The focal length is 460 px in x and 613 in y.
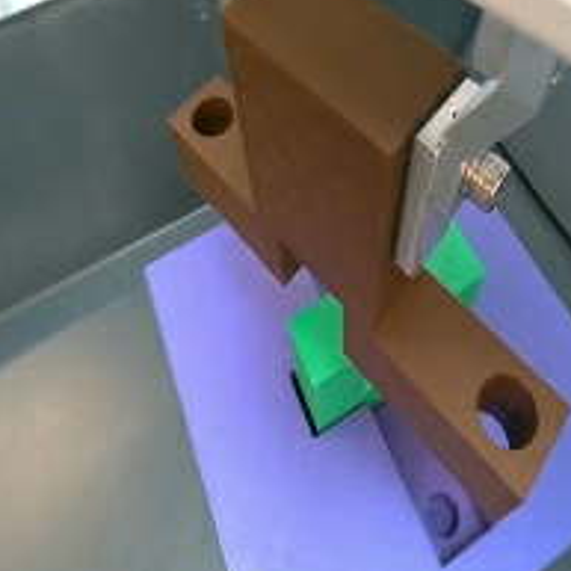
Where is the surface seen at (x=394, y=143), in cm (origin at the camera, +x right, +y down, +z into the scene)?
(2.5, -2.4, 10.3)

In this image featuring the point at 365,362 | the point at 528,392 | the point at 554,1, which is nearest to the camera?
the point at 554,1

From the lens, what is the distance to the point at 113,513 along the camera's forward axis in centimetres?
31.2

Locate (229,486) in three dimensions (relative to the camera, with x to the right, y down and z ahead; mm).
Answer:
(-30, 83, 260)

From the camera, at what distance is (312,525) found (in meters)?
0.249

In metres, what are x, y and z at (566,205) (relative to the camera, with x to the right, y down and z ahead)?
(0.223, -0.048, 0.351)

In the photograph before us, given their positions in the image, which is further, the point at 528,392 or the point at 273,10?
the point at 528,392

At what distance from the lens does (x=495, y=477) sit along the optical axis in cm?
14.7

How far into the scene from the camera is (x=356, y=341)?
0.590 feet

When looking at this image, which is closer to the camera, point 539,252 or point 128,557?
point 128,557

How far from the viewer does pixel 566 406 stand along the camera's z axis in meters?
0.150

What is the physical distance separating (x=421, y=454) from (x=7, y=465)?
0.915 feet

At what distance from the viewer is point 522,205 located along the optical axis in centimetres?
37.2

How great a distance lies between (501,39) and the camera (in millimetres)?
91

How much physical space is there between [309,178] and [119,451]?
251 millimetres

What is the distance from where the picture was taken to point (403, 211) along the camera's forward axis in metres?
0.122

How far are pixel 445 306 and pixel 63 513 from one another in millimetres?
274

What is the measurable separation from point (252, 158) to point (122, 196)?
23.9cm

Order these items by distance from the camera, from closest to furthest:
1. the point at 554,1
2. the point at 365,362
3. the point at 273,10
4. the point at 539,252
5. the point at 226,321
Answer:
the point at 554,1
the point at 273,10
the point at 365,362
the point at 226,321
the point at 539,252

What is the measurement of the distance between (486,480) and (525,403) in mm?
25

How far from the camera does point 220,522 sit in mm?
253

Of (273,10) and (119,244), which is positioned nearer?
(273,10)

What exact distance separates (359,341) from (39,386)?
275 mm
